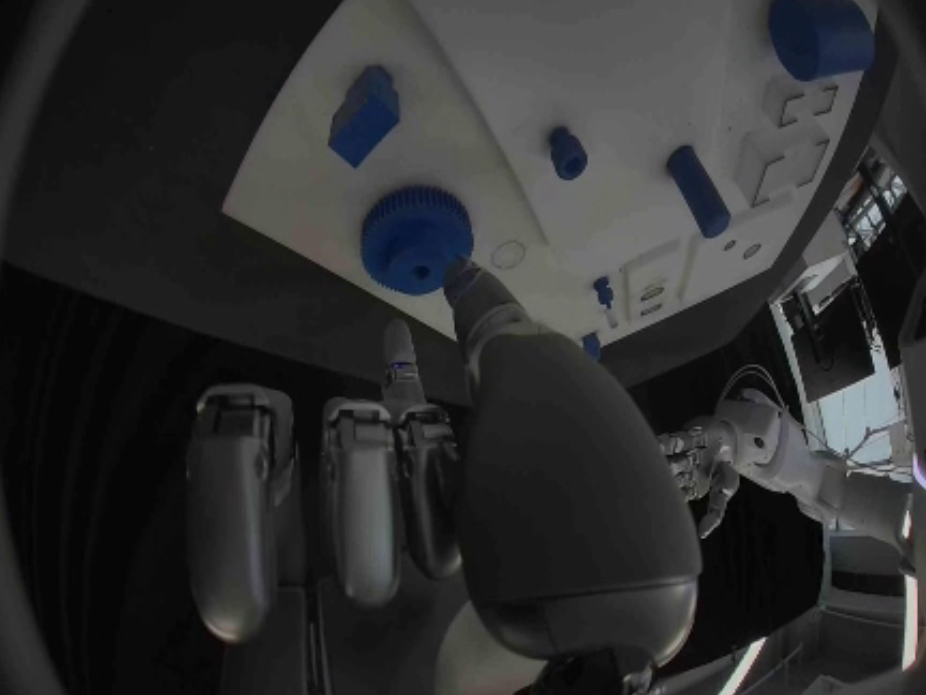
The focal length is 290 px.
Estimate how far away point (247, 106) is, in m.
0.074
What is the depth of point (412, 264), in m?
0.136
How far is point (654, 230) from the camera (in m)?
0.173
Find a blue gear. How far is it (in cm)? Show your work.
Pixel: (408, 239)
Endpoints: (375, 278), (455, 198)
Span in pixels = √((455 − 375)² + (278 − 198)²) = 113 px
Physical span ≈ 5.4 cm
Distance from the camera = focal length × physical span ÷ span in pixels = 290 × 5.4 ÷ 113 = 13.9 cm
